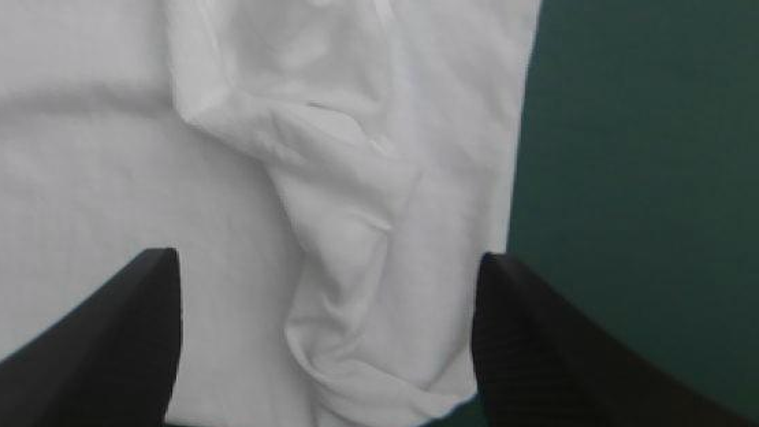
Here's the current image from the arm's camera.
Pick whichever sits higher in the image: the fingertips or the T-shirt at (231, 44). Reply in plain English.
In the image, the T-shirt at (231, 44) appears higher than the fingertips.

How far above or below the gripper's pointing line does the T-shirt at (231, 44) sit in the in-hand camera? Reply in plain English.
1.2 centimeters up.

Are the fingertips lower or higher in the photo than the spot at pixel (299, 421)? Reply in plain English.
In the photo, the fingertips appear higher than the spot at pixel (299, 421).

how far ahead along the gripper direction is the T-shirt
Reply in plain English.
I'd say 13.8 centimeters.

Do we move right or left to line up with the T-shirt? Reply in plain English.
The answer is left.

